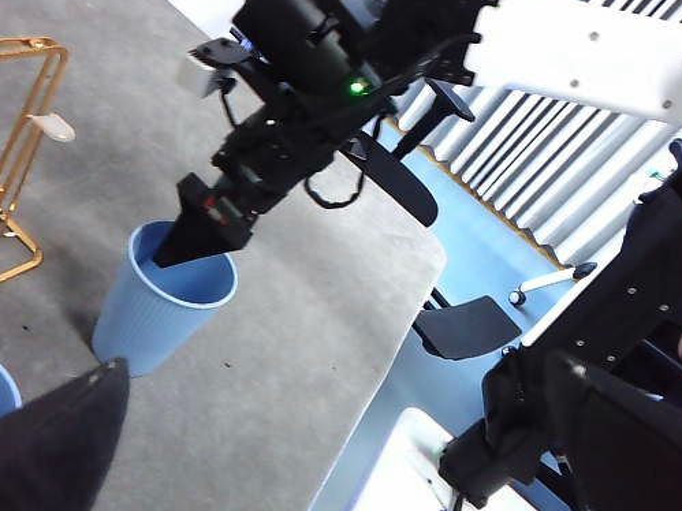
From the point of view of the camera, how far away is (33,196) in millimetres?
557

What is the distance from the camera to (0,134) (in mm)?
587

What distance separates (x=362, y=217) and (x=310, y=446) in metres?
0.416

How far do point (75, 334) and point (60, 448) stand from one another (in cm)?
41.3

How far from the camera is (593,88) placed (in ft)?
1.274

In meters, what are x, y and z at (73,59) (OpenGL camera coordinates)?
(-0.320, 0.234, -0.741)

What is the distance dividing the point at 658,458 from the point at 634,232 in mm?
440

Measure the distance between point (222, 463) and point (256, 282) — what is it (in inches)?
8.63

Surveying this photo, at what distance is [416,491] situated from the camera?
0.580 metres

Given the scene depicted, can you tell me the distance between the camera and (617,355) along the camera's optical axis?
0.518m

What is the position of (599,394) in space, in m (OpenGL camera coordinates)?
(0.046, -0.025, -0.111)

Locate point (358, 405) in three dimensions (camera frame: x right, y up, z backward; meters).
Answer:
(0.018, -0.148, -0.614)

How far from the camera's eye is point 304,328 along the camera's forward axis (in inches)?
25.51

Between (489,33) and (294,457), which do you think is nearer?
(489,33)

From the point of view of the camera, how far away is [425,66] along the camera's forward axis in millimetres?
384

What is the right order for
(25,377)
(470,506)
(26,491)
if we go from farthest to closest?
(470,506) → (25,377) → (26,491)

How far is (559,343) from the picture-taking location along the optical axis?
0.532 m

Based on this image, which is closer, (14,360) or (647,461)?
(647,461)

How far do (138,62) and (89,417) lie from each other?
0.799 m

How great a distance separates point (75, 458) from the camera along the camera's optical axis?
0.109 meters

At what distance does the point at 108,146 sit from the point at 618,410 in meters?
0.651

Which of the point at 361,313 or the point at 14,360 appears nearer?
the point at 14,360

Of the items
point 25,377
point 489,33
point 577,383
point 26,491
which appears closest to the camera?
point 26,491
